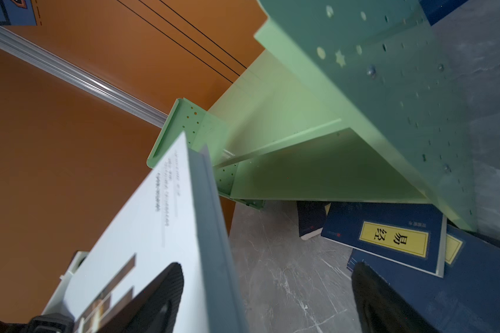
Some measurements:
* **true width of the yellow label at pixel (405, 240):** 2.9 cm
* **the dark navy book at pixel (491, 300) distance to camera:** 20.6 cm
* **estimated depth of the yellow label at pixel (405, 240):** 27.4 cm
